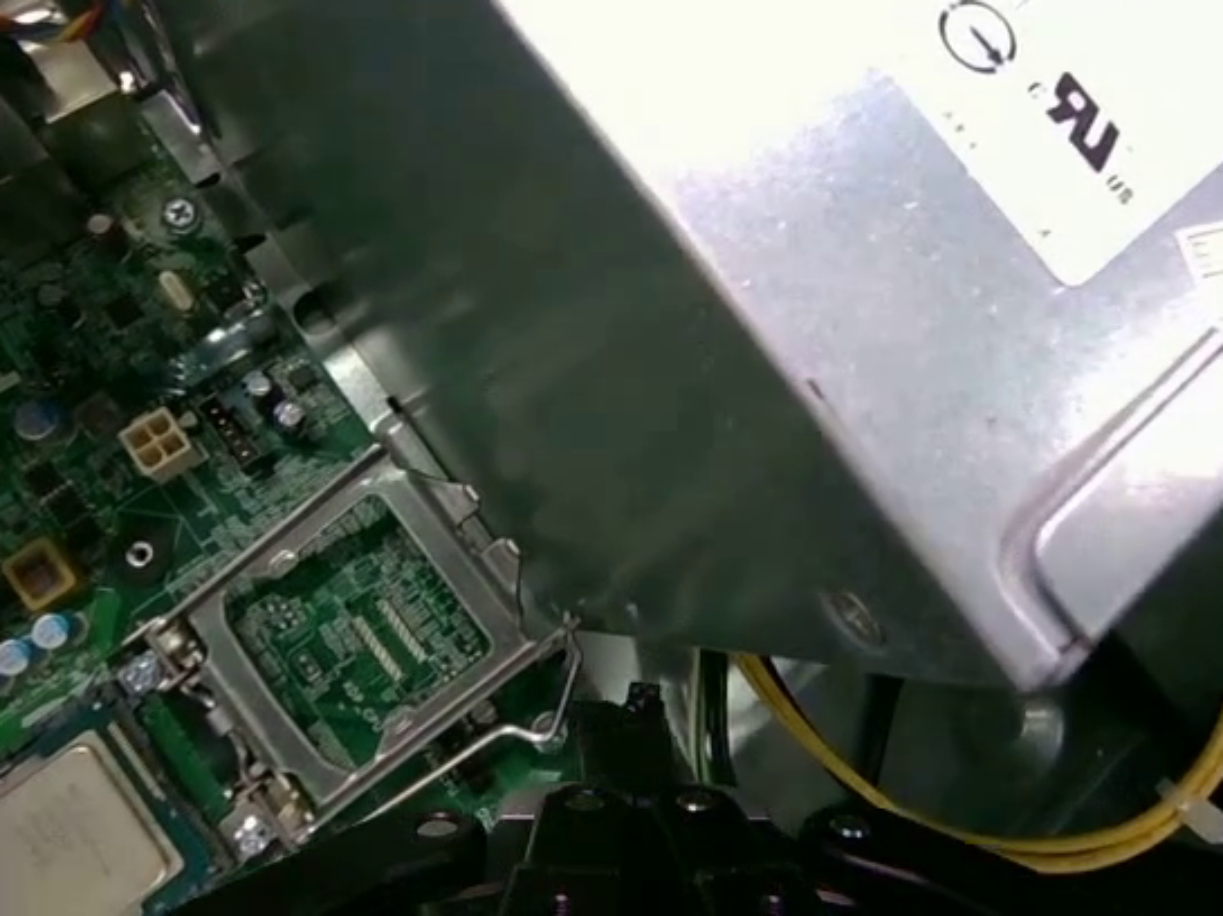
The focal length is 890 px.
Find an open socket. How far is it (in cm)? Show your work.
Pixel: (353, 636)
Endpoints: (233, 723), (468, 549)
Apparent size = sqrt((468 - 233)**2 + (723 - 549)**2) = 292 px
Physical size ~ 5.5 cm
Depth = focal length * physical size / apparent size = 890 * 5.5 / 292 = 16.8 cm
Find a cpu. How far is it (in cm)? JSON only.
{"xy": [41, 845], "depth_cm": 15.2}
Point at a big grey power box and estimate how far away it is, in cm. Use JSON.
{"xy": [797, 266], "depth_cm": 5.3}
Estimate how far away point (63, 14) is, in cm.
16.2
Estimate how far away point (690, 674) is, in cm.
19.6
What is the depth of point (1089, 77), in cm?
6.0
